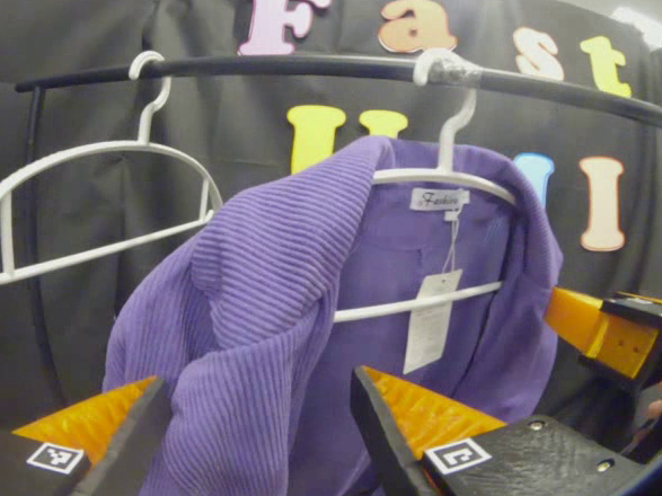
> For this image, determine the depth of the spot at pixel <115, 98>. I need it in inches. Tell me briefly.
Seen from the camera, the spot at pixel <115, 98> lies at a depth of 34.0 inches.
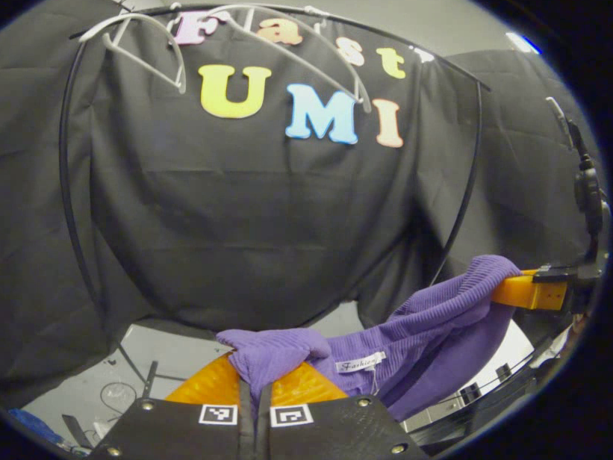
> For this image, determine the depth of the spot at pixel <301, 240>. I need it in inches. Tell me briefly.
Seen from the camera, the spot at pixel <301, 240> lies at a depth of 44.6 inches.
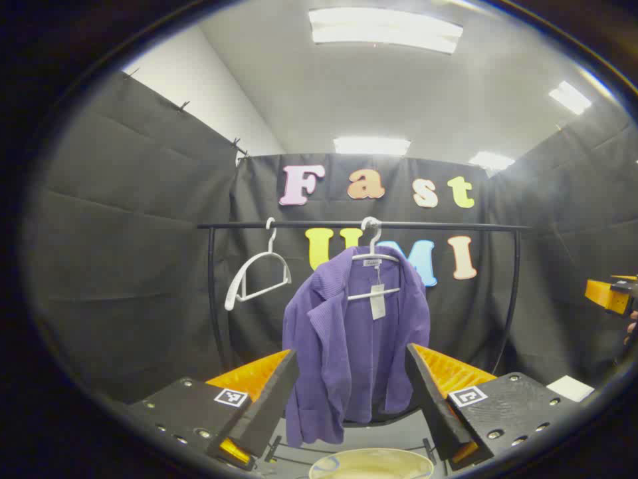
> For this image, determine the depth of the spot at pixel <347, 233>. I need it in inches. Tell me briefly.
Seen from the camera, the spot at pixel <347, 233> lies at a depth of 50.2 inches.
